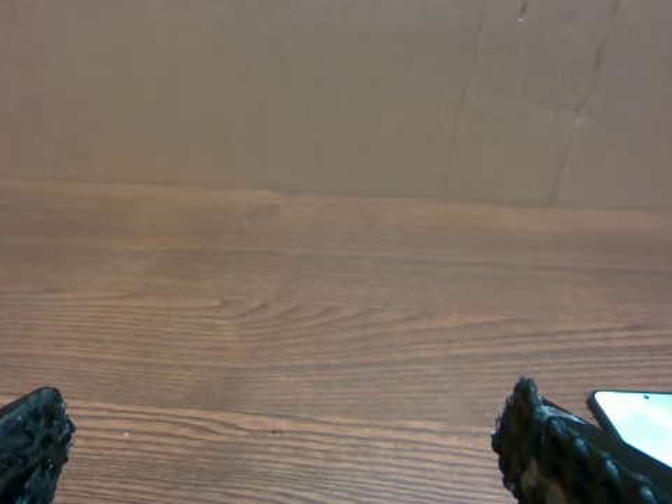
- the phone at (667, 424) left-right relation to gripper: right
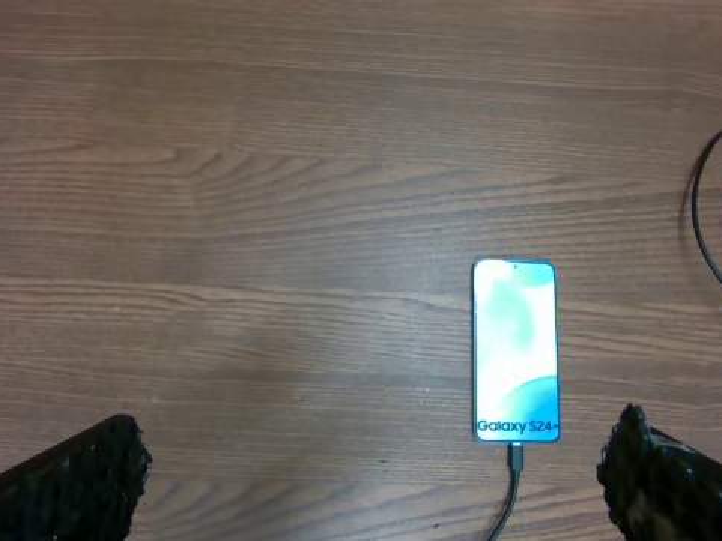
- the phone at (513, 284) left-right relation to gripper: right
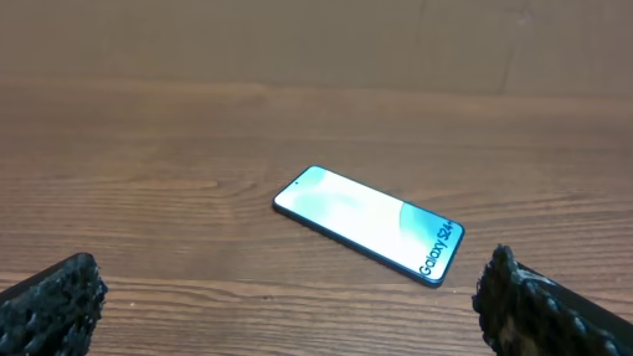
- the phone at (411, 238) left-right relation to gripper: right
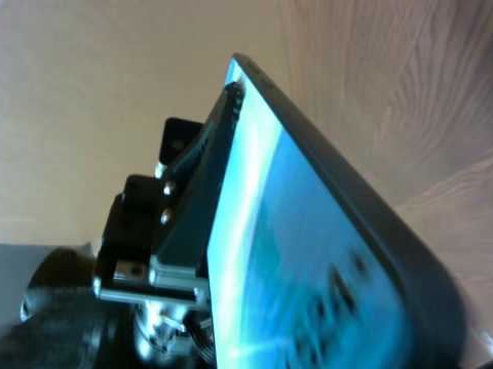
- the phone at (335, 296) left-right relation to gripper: right
